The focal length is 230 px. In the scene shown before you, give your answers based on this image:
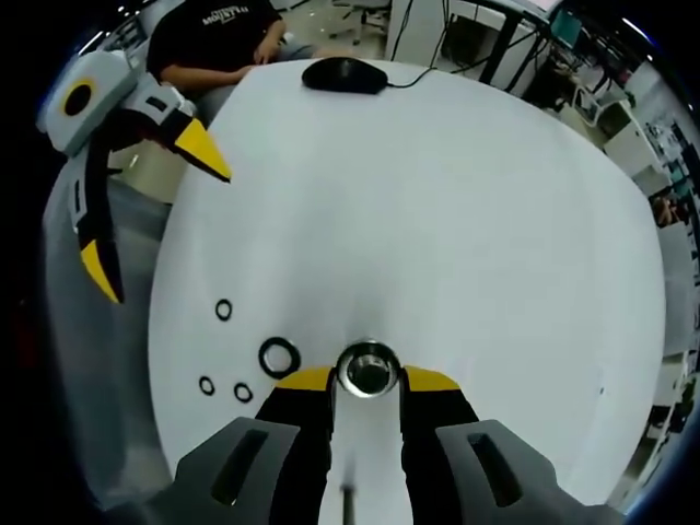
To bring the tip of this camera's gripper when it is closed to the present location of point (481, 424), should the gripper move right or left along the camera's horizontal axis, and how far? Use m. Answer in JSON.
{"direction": "right", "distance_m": 0.034}

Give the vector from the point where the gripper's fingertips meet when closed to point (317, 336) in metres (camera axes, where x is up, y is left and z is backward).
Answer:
(0.008, 0.036, -0.047)

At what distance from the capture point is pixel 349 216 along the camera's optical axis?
194 mm

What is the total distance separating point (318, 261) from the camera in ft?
0.607

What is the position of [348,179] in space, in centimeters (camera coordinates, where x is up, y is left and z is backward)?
(8.0, 0.9, -20.2)

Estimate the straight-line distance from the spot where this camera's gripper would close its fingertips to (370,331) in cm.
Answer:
5.0

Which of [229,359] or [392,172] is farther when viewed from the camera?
[392,172]

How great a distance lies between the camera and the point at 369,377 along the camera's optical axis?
10.9cm

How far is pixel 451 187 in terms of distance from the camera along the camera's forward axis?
0.203 m

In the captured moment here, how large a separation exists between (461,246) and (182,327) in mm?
270

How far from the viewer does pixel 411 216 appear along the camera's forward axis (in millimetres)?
195

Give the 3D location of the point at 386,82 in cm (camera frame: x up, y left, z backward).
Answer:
(23.4, -3.5, -22.4)

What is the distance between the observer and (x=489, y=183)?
20.7cm

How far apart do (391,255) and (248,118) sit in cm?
24.2

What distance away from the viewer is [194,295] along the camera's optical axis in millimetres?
176

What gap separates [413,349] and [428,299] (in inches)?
1.65

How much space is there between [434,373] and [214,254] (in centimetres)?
19.9

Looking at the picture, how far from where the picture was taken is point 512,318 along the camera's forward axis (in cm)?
17.7

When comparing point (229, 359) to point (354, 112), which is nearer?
point (229, 359)

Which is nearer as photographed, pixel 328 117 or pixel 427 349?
pixel 427 349

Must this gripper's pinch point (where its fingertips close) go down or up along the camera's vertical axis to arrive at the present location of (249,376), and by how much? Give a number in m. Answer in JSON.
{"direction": "down", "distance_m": 0.029}

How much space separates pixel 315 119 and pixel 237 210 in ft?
0.434

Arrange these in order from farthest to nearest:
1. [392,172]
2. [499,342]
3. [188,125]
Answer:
[392,172] > [499,342] > [188,125]

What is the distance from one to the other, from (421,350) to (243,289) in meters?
0.155

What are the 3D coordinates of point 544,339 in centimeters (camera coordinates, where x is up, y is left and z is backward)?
(-7.4, -18.9, -17.3)

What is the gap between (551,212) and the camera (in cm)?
20.4

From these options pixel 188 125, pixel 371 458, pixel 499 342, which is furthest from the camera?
pixel 499 342
